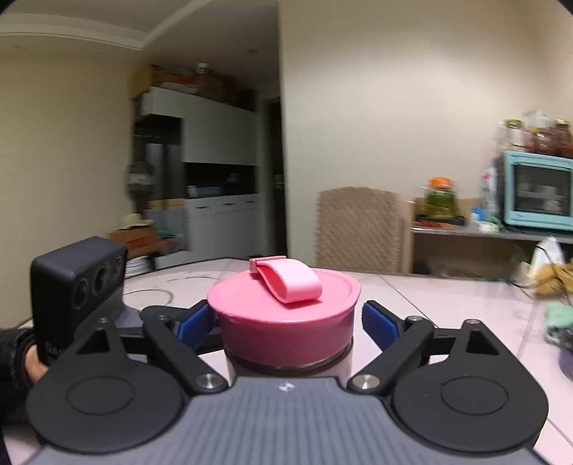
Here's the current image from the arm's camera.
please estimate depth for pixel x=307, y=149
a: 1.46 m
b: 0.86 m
a
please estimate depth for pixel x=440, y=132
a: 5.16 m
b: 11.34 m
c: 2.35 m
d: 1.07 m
d
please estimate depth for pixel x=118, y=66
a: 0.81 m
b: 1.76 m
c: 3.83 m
b
